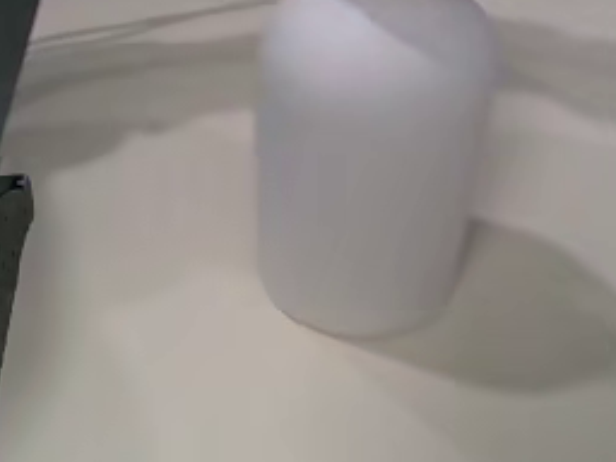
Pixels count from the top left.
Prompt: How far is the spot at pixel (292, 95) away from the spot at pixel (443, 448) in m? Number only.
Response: 0.121

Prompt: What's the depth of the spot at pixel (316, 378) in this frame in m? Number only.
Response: 0.325

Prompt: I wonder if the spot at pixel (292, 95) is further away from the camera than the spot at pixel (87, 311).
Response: No.

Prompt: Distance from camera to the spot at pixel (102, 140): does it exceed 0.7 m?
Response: No.

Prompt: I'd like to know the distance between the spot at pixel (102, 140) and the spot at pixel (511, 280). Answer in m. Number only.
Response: 0.180

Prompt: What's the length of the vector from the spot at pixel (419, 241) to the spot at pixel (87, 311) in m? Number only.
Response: 0.120

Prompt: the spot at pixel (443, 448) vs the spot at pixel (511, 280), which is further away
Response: spot at pixel (511, 280)

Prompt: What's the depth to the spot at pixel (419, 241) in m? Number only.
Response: 0.313

